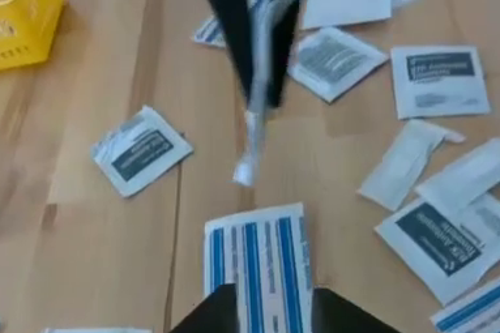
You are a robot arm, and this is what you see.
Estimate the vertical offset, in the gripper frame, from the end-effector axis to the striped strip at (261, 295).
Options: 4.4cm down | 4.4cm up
4.4cm down
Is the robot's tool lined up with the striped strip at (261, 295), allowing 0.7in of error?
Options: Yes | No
No
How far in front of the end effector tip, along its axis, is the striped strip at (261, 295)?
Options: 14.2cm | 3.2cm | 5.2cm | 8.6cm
8.6cm
